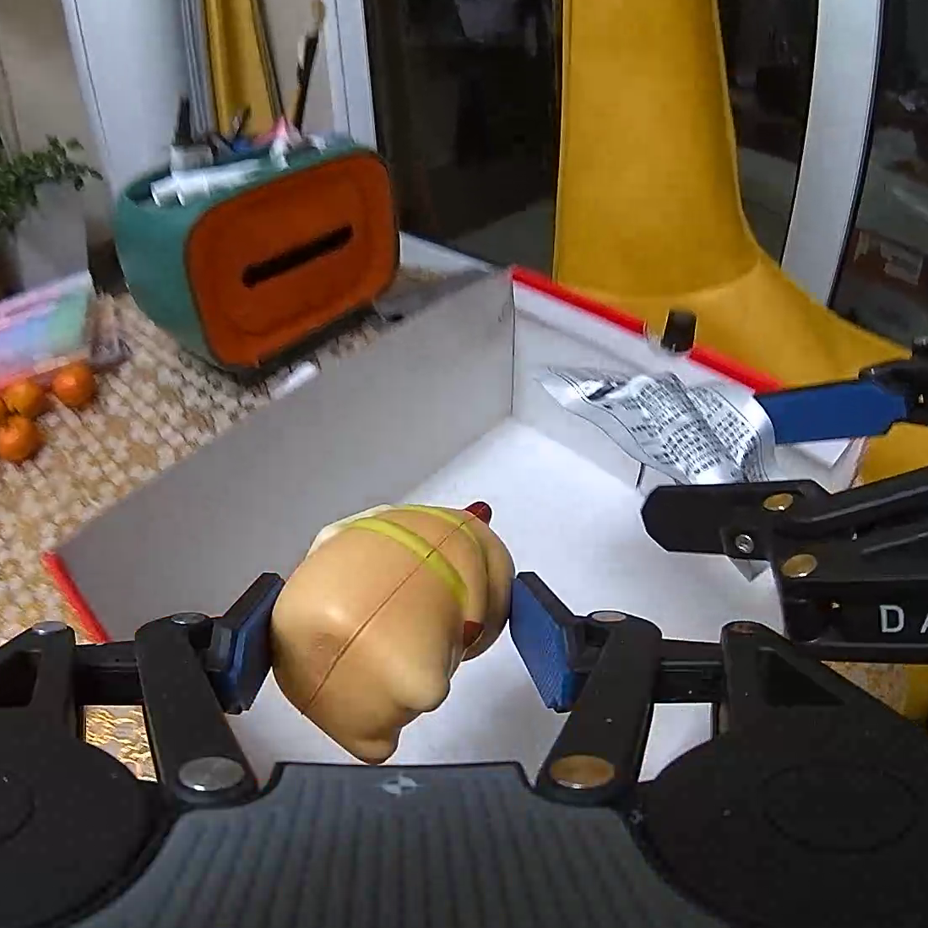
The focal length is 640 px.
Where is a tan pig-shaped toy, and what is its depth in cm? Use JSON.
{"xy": [395, 617], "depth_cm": 11.4}
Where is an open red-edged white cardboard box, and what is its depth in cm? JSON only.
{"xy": [588, 542], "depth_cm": 33.0}
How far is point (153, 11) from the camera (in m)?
1.18
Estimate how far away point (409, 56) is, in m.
1.51
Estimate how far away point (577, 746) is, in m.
0.07
